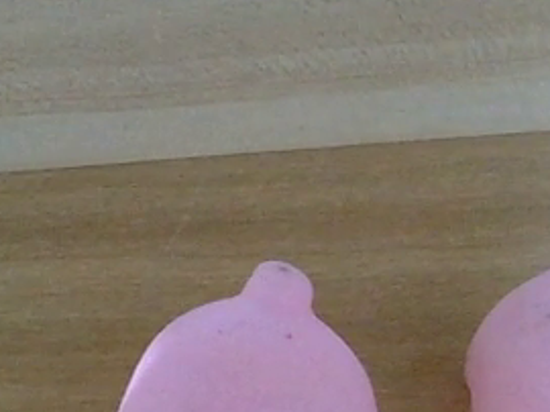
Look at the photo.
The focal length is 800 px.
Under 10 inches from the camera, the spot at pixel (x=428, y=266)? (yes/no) Yes
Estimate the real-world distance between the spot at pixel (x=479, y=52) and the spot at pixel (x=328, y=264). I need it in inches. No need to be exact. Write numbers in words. Two inches
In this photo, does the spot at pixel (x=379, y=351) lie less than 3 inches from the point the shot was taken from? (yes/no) No
